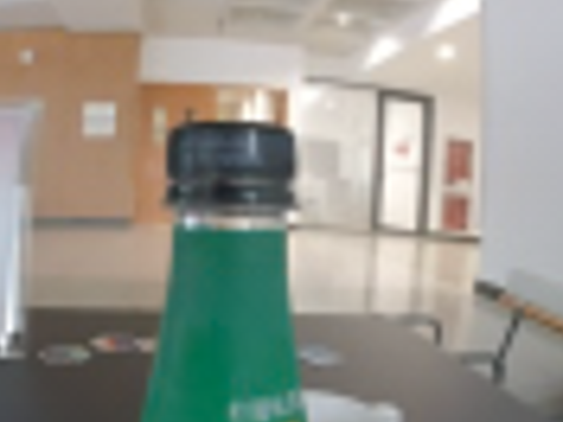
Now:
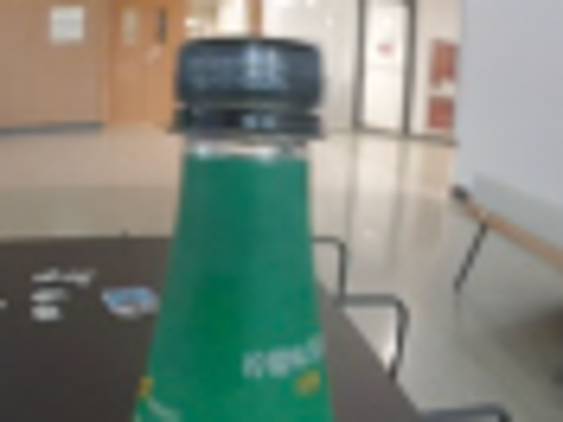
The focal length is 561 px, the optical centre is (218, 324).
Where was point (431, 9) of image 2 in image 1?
[447, 109]
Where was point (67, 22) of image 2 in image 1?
[99, 118]
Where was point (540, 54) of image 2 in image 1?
[557, 152]
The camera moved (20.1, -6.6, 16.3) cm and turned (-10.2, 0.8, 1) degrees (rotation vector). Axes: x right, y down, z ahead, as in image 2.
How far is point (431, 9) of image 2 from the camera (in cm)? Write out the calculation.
Same point in image 1: (447, 109)
Lens distortion: too large to triangulate
Depth by eye ≈ 658.6 cm
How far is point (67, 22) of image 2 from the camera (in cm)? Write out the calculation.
Same point in image 1: (99, 118)
Lens distortion: too large to triangulate
Depth by eye ≈ 637.3 cm
